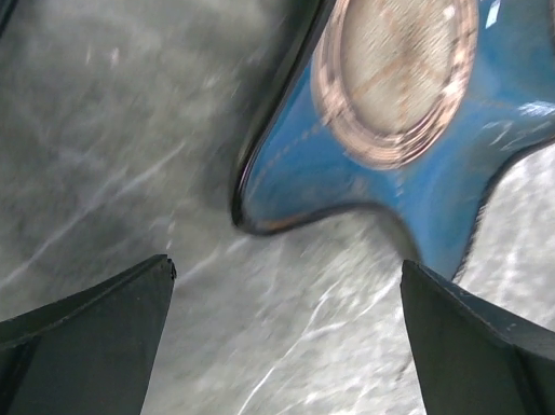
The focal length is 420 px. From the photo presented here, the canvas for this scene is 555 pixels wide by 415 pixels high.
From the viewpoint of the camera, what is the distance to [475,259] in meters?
0.295

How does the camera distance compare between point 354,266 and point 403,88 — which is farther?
point 354,266

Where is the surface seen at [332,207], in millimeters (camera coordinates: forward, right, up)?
(148, 19, 0)

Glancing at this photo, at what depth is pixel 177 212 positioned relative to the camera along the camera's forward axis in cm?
15.8

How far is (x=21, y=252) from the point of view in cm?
13.4

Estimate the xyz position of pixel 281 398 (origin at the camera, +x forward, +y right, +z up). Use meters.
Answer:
(0.221, 0.002, -0.101)

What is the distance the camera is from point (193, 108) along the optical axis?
0.493 ft

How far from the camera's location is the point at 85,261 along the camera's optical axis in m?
0.145

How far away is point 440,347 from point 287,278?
10.2 cm

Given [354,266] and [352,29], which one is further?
[354,266]

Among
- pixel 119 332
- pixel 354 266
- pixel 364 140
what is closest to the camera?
pixel 119 332

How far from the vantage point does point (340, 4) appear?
15.8 cm

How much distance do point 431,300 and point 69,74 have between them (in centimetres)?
12.1

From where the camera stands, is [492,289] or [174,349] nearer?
[174,349]

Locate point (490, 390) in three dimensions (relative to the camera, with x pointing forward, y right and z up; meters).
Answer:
(0.075, 0.039, -0.034)

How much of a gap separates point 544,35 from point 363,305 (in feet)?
0.548

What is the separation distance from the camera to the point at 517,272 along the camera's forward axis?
34.3 cm

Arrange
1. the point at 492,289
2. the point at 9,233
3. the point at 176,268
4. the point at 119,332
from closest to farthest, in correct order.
the point at 119,332 → the point at 9,233 → the point at 176,268 → the point at 492,289

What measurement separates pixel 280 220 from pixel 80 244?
2.62 inches

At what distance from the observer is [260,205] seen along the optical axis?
0.137 meters

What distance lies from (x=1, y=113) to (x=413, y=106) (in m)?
0.163

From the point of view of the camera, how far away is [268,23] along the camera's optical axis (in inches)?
6.15

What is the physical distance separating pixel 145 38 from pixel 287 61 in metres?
0.054
